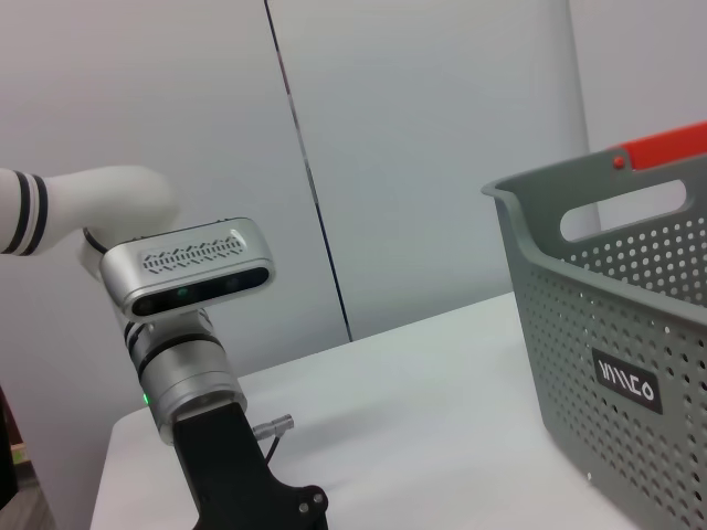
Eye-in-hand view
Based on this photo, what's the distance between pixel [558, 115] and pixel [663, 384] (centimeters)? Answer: approx 58.4 centimeters
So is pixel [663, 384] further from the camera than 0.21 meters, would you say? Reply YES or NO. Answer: YES.
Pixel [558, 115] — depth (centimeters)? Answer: 83.7 centimeters from the camera.
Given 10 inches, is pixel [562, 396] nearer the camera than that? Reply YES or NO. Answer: NO.
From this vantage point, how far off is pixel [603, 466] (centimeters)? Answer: Roughly 40.6 centimeters.
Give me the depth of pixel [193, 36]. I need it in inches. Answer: Roughly 28.9 inches from the viewpoint.
